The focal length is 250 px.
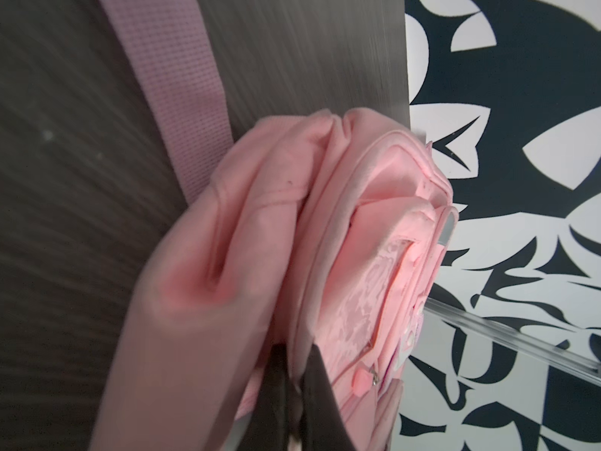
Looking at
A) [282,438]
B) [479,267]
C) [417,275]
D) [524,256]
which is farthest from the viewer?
[479,267]

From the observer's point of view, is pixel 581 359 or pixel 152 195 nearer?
pixel 152 195

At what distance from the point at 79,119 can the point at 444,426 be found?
890 millimetres

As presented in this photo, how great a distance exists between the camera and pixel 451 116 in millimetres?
313

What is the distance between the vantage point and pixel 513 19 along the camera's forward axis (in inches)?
8.68

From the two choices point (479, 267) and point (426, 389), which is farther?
point (426, 389)

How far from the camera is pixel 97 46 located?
5.8 centimetres

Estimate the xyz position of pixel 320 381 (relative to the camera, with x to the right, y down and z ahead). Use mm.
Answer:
(6, 42, 75)

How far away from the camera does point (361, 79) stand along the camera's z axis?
17.2 cm

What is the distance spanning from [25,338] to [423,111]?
0.379m

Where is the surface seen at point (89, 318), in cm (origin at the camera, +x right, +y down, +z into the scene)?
(-6.1, 2.5, 7.1)

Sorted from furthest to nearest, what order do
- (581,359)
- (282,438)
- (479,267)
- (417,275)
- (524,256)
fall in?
(581,359) → (479,267) → (524,256) → (417,275) → (282,438)

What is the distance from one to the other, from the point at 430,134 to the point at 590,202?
0.666ft

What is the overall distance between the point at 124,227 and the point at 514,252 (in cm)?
57.9

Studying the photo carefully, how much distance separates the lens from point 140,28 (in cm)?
6.4

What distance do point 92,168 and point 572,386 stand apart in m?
0.966

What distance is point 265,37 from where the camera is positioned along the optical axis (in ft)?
0.323

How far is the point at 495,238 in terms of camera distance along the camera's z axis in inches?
17.82

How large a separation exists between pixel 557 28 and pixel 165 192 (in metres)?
0.323

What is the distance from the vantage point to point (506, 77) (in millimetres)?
257

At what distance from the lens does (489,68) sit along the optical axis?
25.7 centimetres

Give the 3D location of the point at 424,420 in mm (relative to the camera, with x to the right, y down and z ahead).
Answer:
(321, 473, 688)

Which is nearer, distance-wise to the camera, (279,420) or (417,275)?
(279,420)
